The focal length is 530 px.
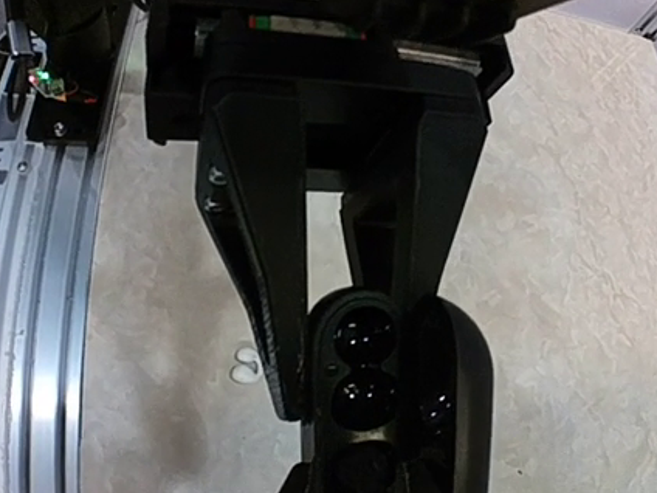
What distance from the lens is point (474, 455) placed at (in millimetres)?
104

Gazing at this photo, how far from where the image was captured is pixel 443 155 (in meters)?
0.125

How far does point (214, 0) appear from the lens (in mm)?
116

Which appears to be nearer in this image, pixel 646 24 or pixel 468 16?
pixel 468 16

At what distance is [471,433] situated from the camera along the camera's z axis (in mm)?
104

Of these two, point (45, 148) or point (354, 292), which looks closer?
point (354, 292)

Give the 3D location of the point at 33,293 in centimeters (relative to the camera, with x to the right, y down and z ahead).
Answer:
(-23.5, 4.0, 37.7)

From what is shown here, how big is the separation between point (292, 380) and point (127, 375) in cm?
29.9

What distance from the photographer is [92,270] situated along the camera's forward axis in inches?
15.51

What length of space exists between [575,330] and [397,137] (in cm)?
40.6

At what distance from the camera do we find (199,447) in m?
0.367

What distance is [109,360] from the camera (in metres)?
0.374

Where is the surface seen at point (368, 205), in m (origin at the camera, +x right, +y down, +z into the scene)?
(0.012, -0.012, 0.154)

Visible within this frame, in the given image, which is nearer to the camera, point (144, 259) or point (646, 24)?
point (144, 259)

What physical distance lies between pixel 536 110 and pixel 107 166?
44.7cm

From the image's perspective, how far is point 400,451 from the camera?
0.117m

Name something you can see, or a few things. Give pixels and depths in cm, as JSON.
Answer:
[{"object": "case", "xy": [364, 363], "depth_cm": 11.8}]

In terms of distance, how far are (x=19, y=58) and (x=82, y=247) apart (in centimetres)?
15.7
